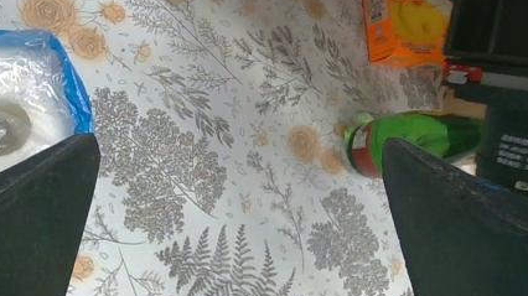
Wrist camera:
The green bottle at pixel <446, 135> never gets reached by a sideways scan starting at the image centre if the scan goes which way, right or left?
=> left
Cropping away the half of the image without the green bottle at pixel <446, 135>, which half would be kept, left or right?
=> right
